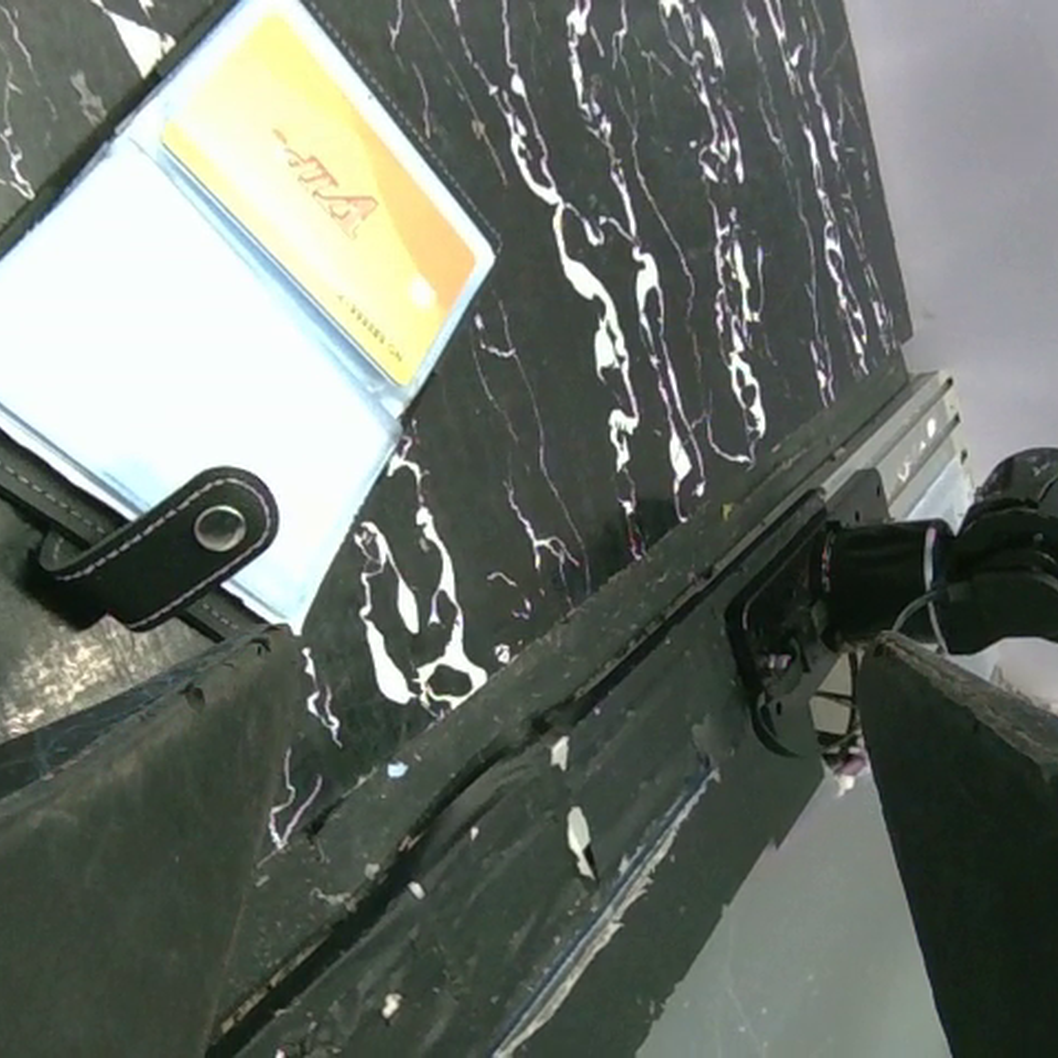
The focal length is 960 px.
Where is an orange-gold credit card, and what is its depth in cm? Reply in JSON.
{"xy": [272, 137], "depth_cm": 23.6}
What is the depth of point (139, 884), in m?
0.099
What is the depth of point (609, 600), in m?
0.355
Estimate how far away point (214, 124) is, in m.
0.224
